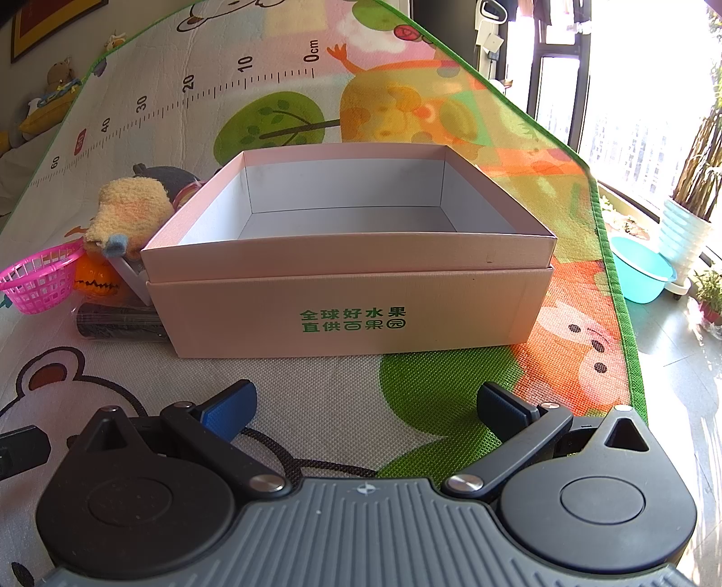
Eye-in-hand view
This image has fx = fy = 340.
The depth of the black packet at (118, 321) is 16.4 centimetres.
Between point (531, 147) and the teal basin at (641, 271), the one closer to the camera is point (531, 147).
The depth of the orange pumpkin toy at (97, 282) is 18.9 centimetres.
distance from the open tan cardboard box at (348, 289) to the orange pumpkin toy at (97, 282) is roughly 19.4 centimetres
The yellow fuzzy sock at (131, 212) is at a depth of 18.9 centimetres.
